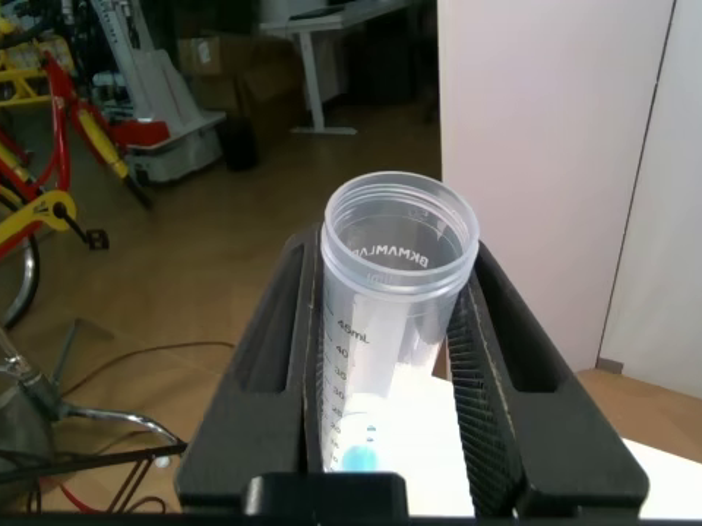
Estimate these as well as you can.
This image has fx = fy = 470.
Is pixel <133, 37> at less than 60 inches from the camera? True or false?
False
Is pixel <375, 364> at less than 10 inches from the camera? True or false?
True
Is pixel <590, 27> at less than 39 inches from the camera? True or false?
True
Is pixel <487, 63> at less than 22 inches from the camera? True or false?
False
Is pixel <70, 88> at less than 200 inches from the camera? True or false?
True
Is pixel <617, 319> at less than 90 inches from the camera? True or false?
True
Pixel <375, 364> is how far from pixel <206, 259>?
83.1 inches
So how far away from us is pixel <206, 259> in this picture?
83.4 inches
